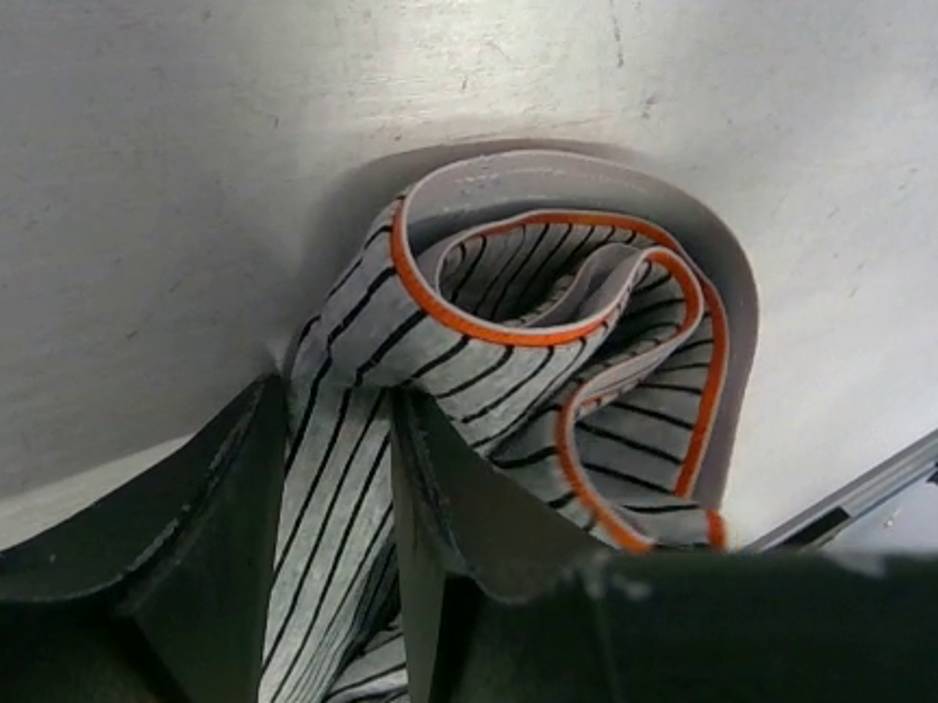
how much to nudge the hand left or right for the striped cloth at (556,372)
[a] right: 36 mm
[b] left: 36 mm
a
